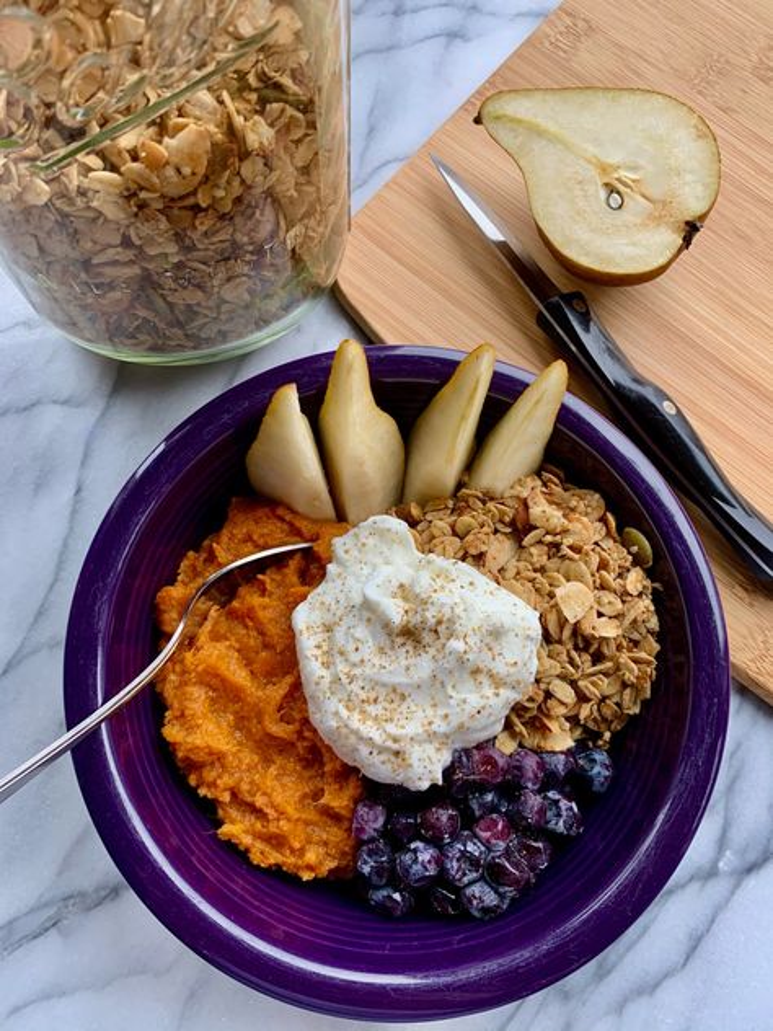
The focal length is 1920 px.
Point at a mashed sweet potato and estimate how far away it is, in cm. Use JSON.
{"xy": [258, 700], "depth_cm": 51.8}
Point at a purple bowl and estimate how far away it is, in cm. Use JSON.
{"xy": [325, 915], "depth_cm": 51.1}
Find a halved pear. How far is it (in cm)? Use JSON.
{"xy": [609, 175], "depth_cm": 56.9}
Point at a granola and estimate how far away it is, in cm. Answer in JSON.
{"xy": [565, 597], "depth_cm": 51.5}
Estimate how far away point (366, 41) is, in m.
0.62
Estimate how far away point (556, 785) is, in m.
0.51
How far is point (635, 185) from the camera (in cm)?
57.0
